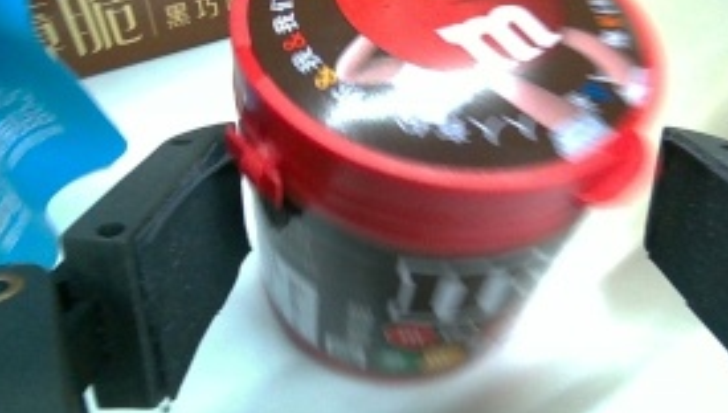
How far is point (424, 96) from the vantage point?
0.227ft

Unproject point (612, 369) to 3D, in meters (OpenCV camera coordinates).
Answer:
(0.059, 0.038, 0.133)

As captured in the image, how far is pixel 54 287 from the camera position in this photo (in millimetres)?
67

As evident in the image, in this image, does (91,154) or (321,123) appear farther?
(91,154)

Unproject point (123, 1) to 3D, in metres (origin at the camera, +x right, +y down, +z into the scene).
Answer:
(-0.064, -0.055, 0.154)

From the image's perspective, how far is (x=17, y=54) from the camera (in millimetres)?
111

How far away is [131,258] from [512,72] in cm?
5.0

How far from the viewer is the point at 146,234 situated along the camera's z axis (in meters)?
0.069

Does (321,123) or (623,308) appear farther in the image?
(623,308)

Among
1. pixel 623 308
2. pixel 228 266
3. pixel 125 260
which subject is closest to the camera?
pixel 125 260

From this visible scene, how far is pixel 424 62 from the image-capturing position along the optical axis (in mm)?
72

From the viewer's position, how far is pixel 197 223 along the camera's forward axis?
7.9 cm

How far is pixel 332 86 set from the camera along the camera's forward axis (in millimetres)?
70

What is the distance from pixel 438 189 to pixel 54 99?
0.097 m

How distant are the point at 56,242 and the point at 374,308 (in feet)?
0.279

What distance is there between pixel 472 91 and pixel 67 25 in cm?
12.7

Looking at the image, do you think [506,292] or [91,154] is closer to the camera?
[506,292]

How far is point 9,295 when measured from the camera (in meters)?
0.065

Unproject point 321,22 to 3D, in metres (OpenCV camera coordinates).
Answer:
(-0.006, -0.025, 0.076)

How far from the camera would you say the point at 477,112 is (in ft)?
0.223

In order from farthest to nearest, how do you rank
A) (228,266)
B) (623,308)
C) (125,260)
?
(623,308) > (228,266) > (125,260)

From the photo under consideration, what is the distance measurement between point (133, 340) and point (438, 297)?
4.5 cm
